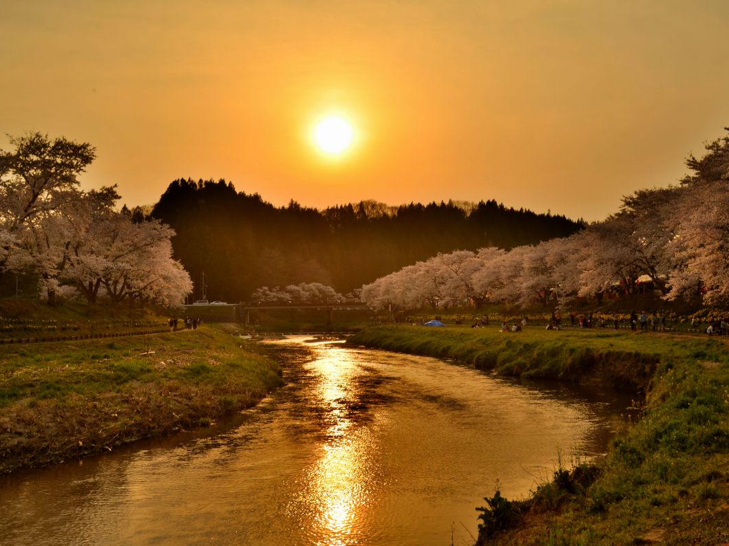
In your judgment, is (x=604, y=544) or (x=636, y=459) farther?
(x=636, y=459)

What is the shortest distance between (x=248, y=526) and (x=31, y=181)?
4894cm

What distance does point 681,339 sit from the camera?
1644 inches

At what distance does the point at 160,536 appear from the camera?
14.9 meters

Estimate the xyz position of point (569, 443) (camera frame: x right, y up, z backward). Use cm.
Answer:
(882, -734, -2393)

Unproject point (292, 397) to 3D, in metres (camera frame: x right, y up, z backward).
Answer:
(-4.96, -8.60, -37.99)

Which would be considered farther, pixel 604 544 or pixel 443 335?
pixel 443 335

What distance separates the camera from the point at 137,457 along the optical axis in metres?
22.5

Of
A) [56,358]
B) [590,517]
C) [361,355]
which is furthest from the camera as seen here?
[361,355]

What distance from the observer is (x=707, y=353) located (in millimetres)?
32789

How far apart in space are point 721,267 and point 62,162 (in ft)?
204

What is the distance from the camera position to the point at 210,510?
54.8 ft

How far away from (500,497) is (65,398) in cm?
2142

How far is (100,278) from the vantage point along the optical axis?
6621 centimetres

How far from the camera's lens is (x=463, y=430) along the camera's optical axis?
89.0 ft

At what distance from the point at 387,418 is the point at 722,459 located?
1851 centimetres

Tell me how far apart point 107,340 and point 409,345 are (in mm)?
43963

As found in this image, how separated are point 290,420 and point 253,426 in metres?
2.30

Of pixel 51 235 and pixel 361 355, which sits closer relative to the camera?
pixel 51 235

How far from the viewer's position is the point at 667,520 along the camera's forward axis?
11.2 metres

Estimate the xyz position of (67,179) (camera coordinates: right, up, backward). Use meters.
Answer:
(-29.52, 9.33, -54.14)

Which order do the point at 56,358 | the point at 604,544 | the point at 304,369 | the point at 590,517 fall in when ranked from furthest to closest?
the point at 304,369, the point at 56,358, the point at 590,517, the point at 604,544

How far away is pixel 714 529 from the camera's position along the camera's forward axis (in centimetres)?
973
